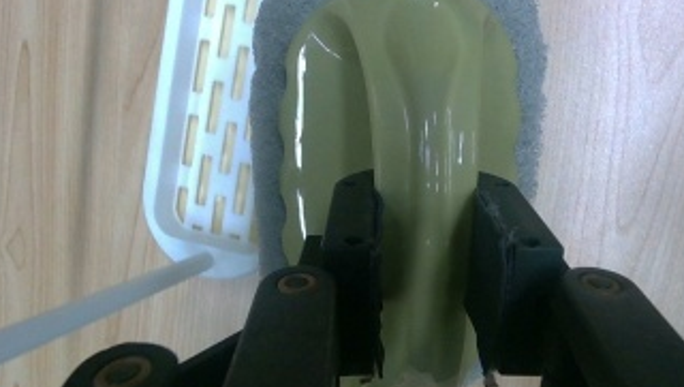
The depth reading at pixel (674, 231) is 17.4 cm.
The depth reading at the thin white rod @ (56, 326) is 12.1 cm.
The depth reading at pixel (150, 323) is 23.6 cm.
